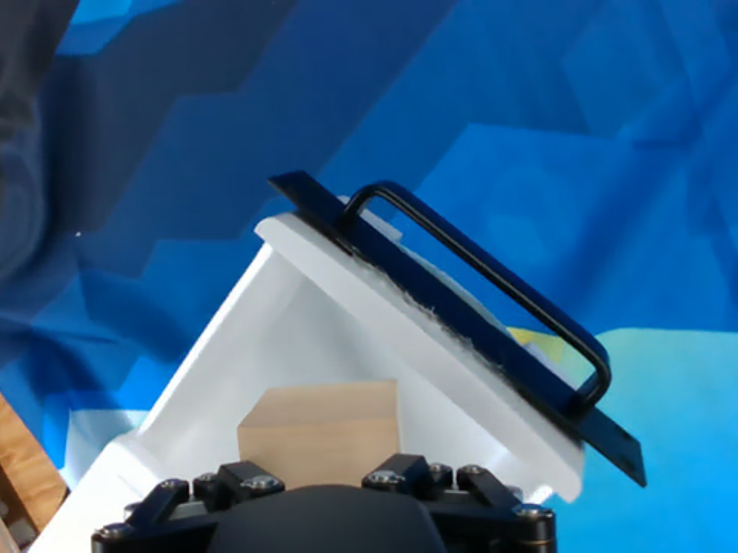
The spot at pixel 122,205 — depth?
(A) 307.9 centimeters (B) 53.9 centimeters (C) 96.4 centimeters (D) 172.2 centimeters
B
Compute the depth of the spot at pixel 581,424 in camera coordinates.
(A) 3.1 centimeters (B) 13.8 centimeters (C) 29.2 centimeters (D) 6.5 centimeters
C
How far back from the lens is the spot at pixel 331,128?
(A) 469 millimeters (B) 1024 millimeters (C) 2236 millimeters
A
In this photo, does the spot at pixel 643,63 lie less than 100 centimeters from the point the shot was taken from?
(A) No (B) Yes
B
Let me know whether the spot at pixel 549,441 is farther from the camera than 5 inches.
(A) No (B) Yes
B
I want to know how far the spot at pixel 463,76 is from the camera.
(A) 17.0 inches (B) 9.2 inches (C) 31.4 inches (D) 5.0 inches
A
